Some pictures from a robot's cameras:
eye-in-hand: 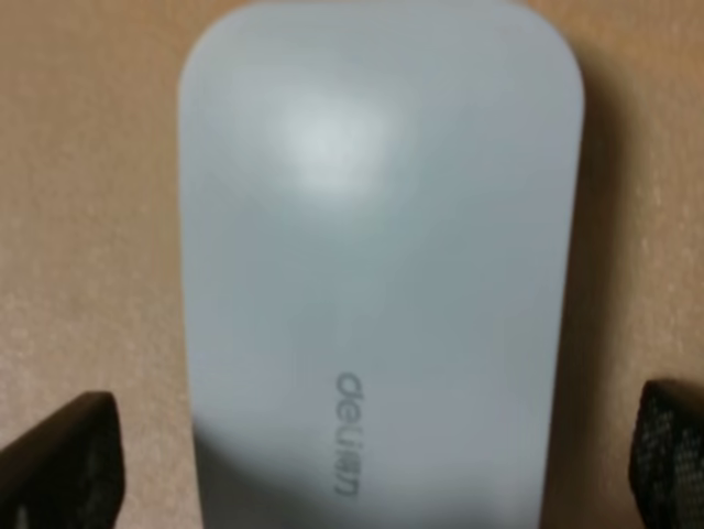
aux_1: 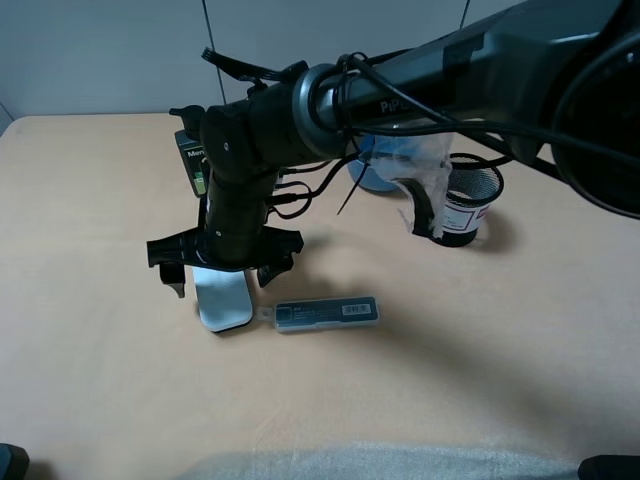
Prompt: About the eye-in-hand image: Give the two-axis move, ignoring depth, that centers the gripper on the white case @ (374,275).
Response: 0.001 metres left and 0.036 metres up.

